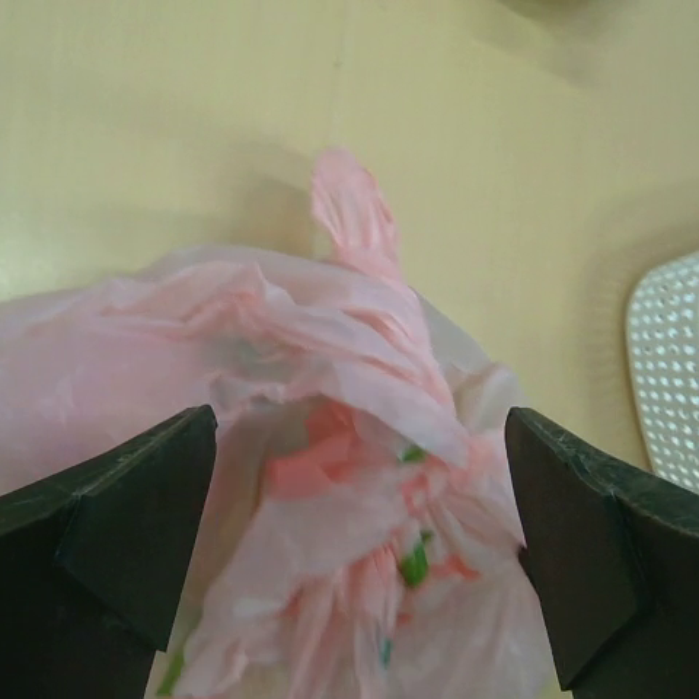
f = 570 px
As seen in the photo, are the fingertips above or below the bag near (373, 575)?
above

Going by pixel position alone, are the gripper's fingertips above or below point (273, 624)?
above

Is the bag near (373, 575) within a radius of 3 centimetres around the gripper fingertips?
no

